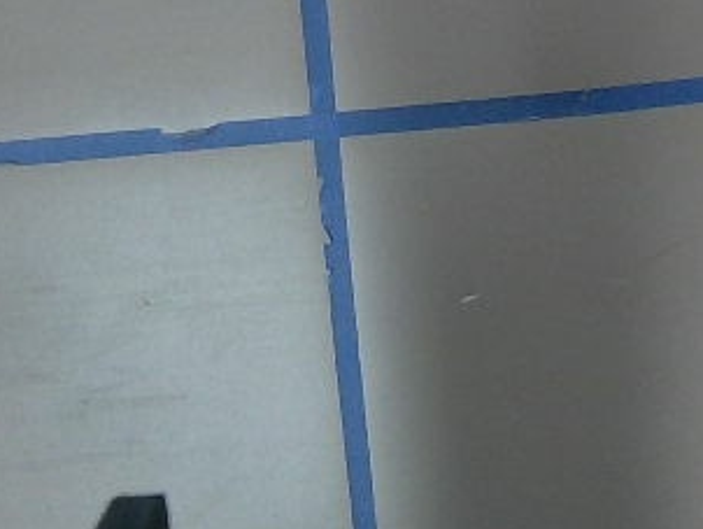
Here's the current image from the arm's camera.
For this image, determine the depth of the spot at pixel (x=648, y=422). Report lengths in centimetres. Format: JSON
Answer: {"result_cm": 44.0}
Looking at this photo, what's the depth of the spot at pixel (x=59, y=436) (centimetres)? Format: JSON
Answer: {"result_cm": 45.6}
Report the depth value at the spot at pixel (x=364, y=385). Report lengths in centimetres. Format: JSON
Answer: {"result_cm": 44.4}
